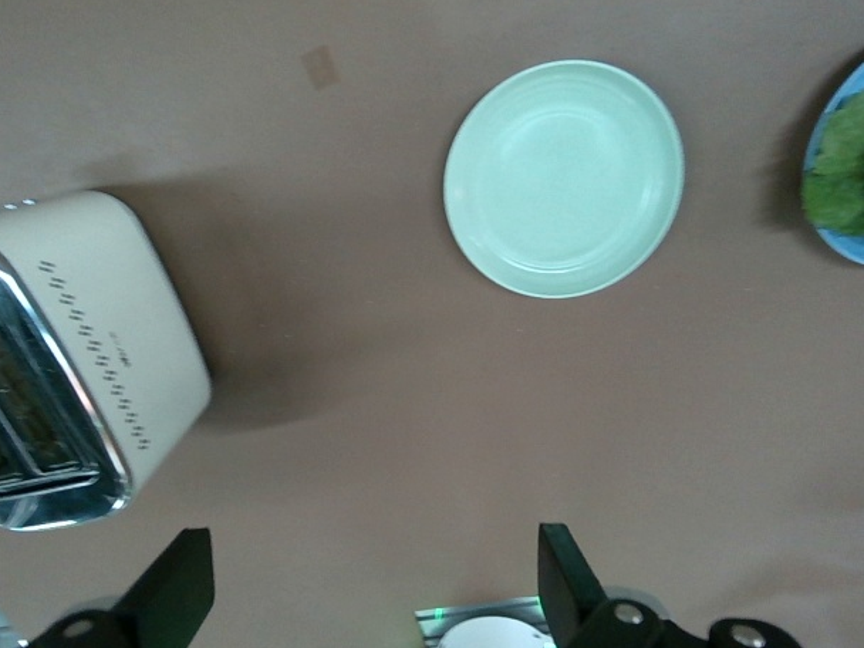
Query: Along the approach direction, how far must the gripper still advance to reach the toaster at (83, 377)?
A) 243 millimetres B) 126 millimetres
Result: A
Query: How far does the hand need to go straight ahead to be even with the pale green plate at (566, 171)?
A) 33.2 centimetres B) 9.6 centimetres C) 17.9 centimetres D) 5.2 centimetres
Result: A
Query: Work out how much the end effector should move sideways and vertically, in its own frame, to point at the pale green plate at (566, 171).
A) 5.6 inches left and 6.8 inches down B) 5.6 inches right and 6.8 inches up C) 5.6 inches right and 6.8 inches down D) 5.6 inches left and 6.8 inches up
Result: B
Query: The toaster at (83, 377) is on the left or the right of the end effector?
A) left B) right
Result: A
